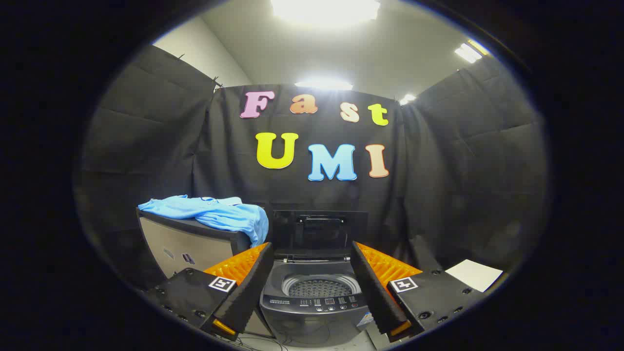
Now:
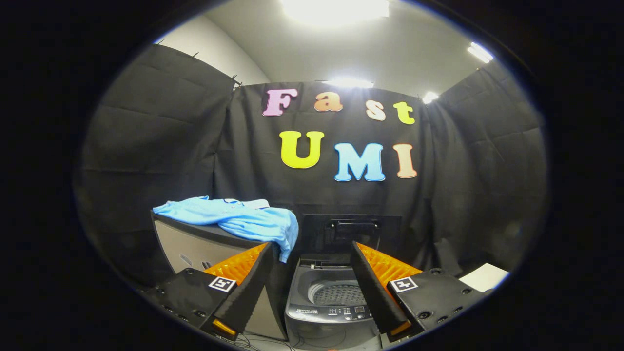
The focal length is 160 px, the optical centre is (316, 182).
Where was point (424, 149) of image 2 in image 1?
[397, 150]
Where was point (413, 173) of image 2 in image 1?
[385, 173]
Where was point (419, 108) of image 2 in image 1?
[393, 109]
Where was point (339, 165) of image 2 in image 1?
[312, 165]
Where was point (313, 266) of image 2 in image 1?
[285, 260]
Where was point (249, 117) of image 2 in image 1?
[227, 119]
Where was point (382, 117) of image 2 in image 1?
[356, 118]
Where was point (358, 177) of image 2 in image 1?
[330, 177]
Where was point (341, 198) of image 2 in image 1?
[315, 196]
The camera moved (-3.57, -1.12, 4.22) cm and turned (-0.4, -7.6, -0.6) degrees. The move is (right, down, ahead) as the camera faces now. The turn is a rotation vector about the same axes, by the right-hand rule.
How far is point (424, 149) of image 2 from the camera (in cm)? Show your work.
In image 1: (397, 150)
Lens distortion: too large to triangulate
Depth ~ 104.6 cm
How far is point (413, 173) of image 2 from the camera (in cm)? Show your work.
In image 1: (385, 173)
Lens distortion: too large to triangulate
Depth ~ 103.1 cm
